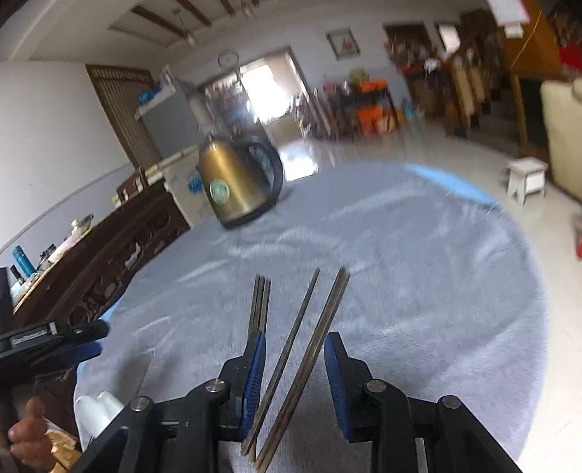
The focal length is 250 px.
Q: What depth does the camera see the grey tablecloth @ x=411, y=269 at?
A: 0.25 m
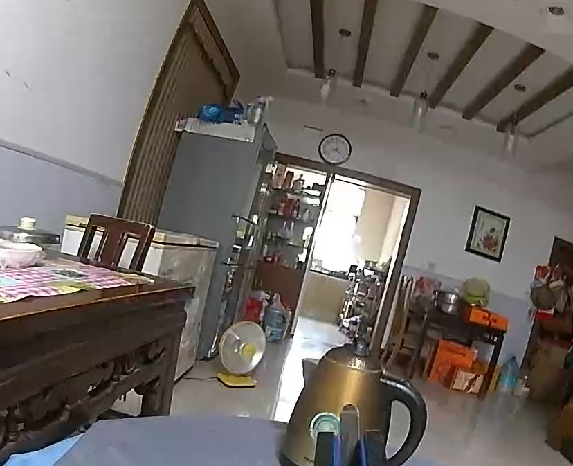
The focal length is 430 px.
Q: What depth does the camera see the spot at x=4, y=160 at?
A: 1.42 m
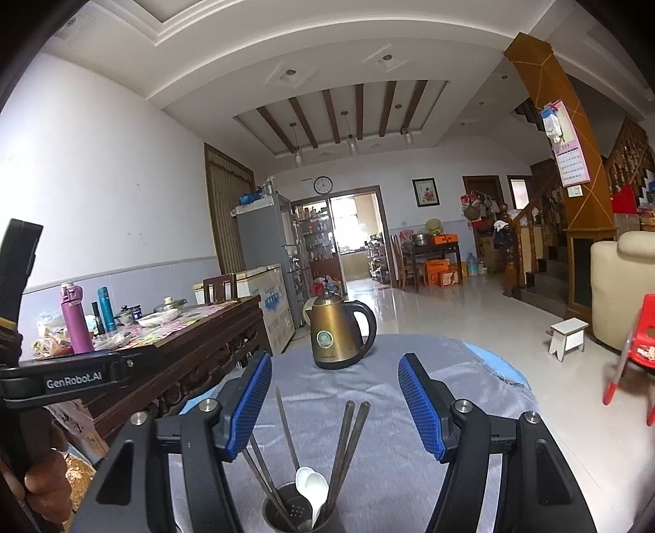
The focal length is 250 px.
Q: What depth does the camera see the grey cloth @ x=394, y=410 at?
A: 0.47 m
